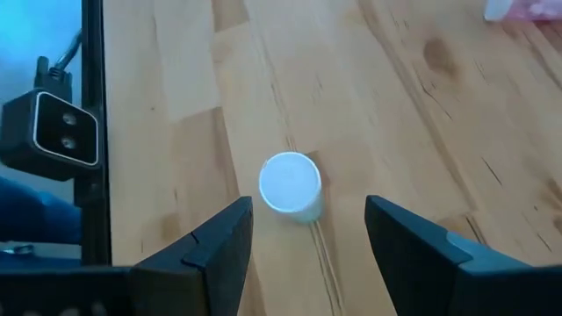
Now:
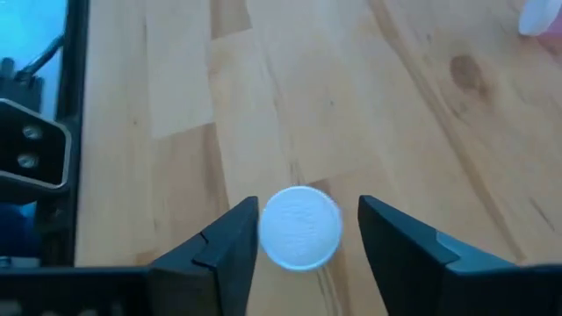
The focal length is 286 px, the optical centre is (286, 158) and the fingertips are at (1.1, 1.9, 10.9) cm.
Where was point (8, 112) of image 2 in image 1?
[50, 103]
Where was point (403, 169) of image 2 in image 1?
[381, 141]
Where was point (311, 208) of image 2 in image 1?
[300, 170]
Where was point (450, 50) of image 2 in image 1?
[423, 35]
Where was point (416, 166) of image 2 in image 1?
[392, 137]
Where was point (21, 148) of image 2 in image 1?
[63, 132]
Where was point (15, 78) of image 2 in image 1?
[49, 73]
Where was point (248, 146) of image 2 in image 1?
[250, 125]
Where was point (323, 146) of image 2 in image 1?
[314, 122]
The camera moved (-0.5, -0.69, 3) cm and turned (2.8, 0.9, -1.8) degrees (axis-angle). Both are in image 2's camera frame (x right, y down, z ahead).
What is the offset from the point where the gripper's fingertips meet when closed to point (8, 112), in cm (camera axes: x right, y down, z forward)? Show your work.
Same point in image 1: (50, 103)
Lens distortion: small
Corrected for the turn = (50, 103) rotated by (-2.8, -0.9, 1.8) degrees = (46, 109)
Shift in x = 46 - 8 = 38 px
Pixels from centre = 46 - 286 = -240 px
Depth = (focal length × move right - pixels from centre × move ahead) / shift = (286 × (-0.5) - (-240) × 3) / 38 = (-143 - (-720)) / 38 = 577 / 38 = 15.2 cm
Right of the camera ≈ -15.0 cm
Down from the camera ≈ -2.5 cm
Offset = (right, down, depth) - fingertips = (-15.0, -2.5, 15.2) - (1.1, 1.9, 10.9) = (-16.1, -4.4, 4.3) cm
Would closing now pinch that exact spot? no
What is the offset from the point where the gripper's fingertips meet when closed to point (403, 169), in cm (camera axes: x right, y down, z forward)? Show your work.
Same point in image 1: (381, 141)
Lens distortion: small
Corrected for the turn = (381, 141) rotated by (-2.8, -0.9, 1.8) degrees = (376, 158)
Shift in x = 376 - 403 = -27 px
Pixels from centre = 376 - 286 = 90 px
Depth = (focal length × move right - pixels from centre × move ahead) / shift = (286 × (-0.5) - 90 × 3) / (-27) = (-143 - 270) / (-27) = -413 / (-27) = 15.3 cm
Right of the camera = (x - centre x) × depth / focal length = (403 - 286) × 15.3 / 286 = 6.3 cm
Down from the camera = (y - centre y) × depth / focal length = (169 - 158) × 15.3 / 286 = 0.6 cm
Offset = (right, down, depth) - fingertips = (6.3, 0.6, 15.3) - (1.1, 1.9, 10.9) = (5.2, -1.3, 4.4) cm
Would closing now pinch that exact spot? no
